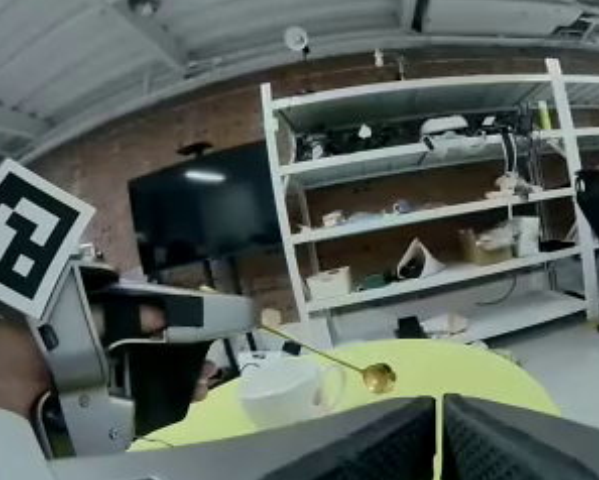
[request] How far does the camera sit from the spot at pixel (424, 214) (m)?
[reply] That's 1.821 meters.
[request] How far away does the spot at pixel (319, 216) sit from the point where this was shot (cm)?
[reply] The depth is 263.5 centimeters.
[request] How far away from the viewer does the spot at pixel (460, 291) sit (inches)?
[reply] Approximately 91.9 inches.
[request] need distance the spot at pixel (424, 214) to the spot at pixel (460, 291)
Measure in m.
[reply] The distance is about 0.982 meters.
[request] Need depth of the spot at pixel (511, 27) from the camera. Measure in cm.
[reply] Somewhere near 201.4 centimeters.
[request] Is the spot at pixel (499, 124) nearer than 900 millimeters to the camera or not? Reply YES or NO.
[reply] NO.
